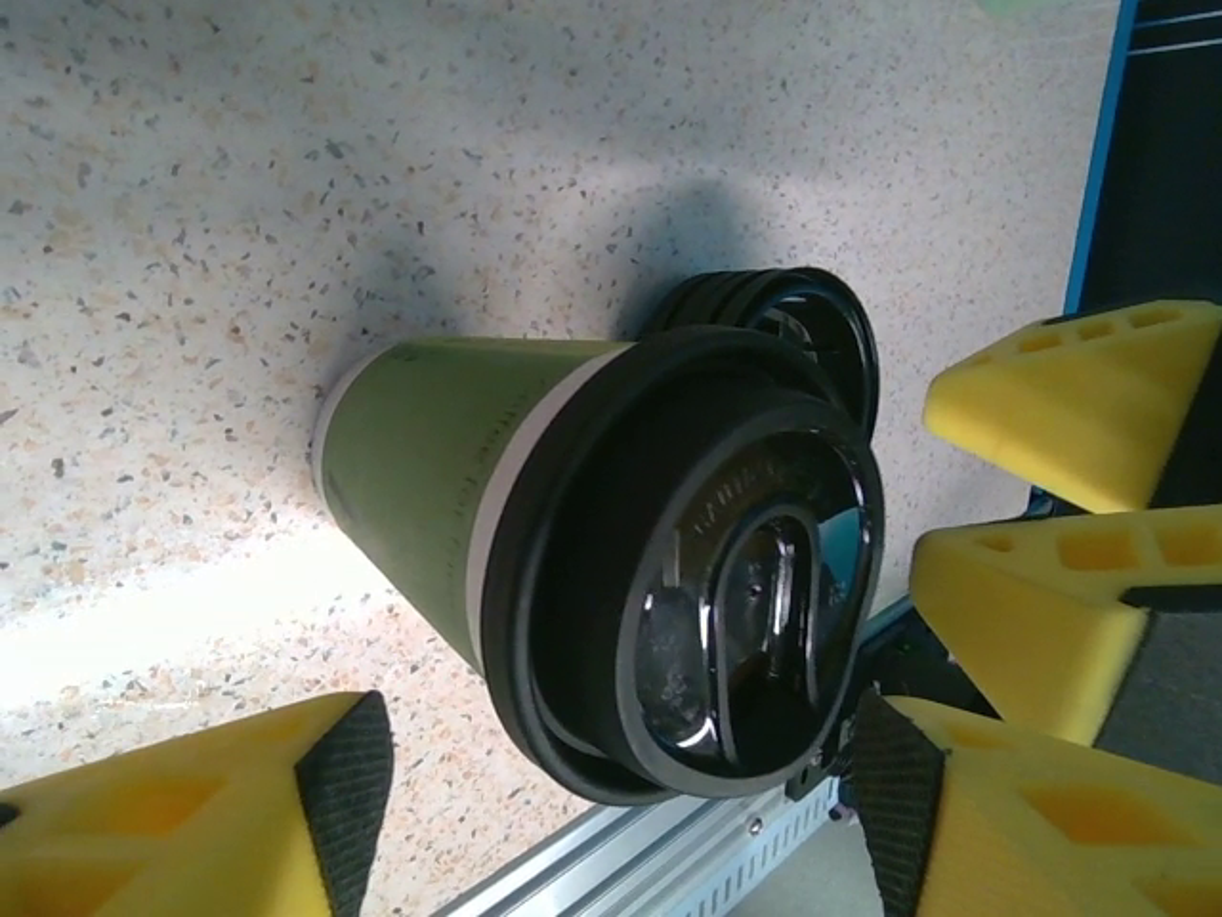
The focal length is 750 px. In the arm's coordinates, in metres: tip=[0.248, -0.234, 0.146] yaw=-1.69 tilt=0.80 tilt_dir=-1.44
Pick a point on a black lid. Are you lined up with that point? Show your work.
Black lid: at (669, 625)
Spot straight below the gripper: (493, 647)
Gap right in the picture ≈ 0.025 m
Gap up in the picture ≈ -0.001 m
Picture right, in the arm's axes = (cos(yaw), sin(yaw)) = (cos(-1.69), sin(-1.69)) = (-0.119, -0.993)
Picture up, in the arm's axes = (-sin(yaw), cos(yaw)) = (0.993, -0.119)
Move = gap right × picture right + gap up × picture up = 0.025 × (-0.119, -0.993) + (-0.001) × (0.993, -0.119) = (-0.004, -0.025) m
Goal = tip + move = (0.248, -0.234) + (-0.004, -0.025) = (0.244, -0.259) m
Distance to move = √((-0.004)² + (-0.025)²) = 0.025 m
Lined up (within 0.02 m)? 0.025 ≥ 0.02, so no
